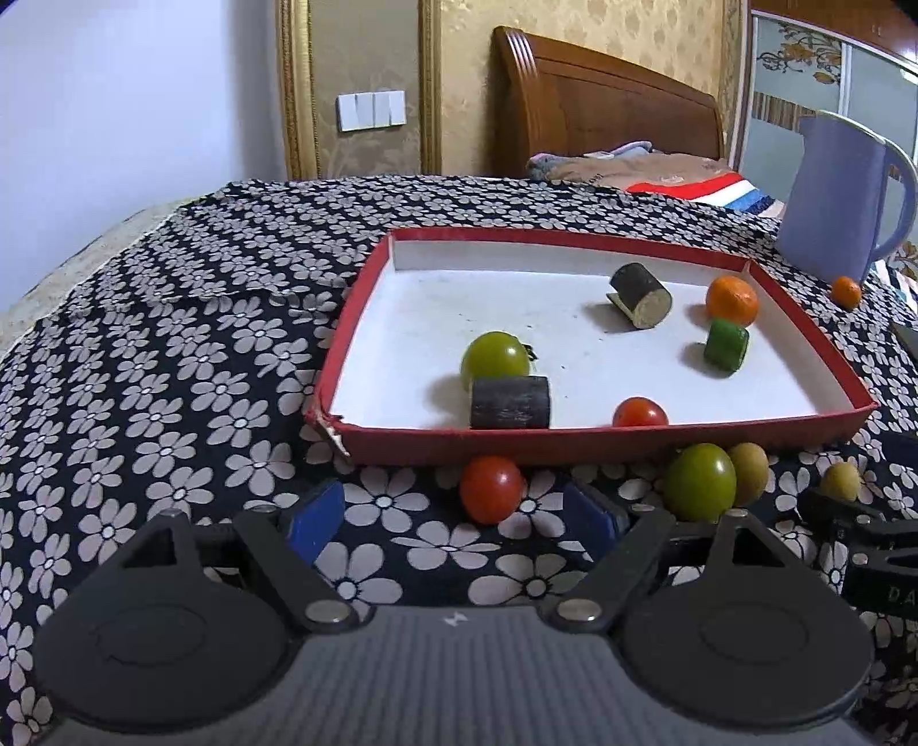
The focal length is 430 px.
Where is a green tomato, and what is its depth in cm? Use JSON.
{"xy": [494, 358], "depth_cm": 19.9}
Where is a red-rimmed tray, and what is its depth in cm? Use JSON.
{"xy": [574, 443], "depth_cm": 16.6}
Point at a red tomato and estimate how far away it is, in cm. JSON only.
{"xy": [493, 488], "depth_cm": 16.0}
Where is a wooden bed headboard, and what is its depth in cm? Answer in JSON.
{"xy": [603, 103], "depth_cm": 121.5}
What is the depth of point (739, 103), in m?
2.044
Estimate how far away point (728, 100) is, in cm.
191.8
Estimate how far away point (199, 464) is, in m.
0.179
